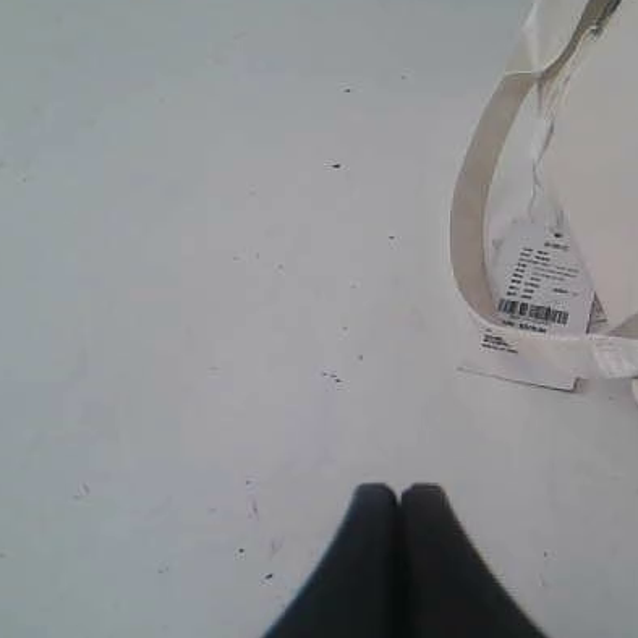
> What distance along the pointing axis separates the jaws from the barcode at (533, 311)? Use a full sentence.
For the fingertips to be even with the barcode at (533, 311), the arm must advance 23.9 centimeters.
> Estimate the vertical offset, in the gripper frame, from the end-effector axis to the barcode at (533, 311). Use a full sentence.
The TCP, moving up or down in the gripper frame to center on the barcode at (533, 311), needs to go 4.7 centimeters down.
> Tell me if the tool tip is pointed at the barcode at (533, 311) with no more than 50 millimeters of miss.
No
